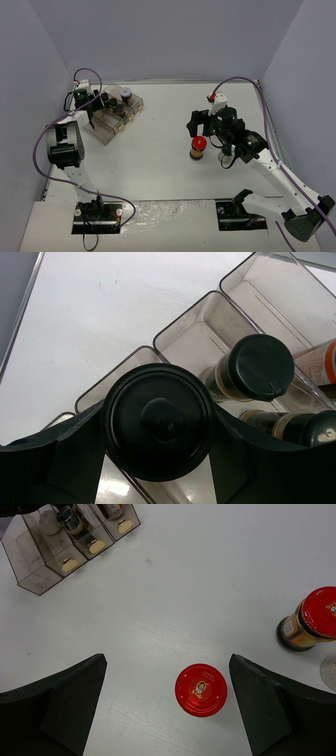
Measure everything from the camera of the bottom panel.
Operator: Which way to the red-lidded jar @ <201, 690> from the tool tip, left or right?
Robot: right
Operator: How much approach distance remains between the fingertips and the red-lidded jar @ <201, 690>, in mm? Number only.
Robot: 30
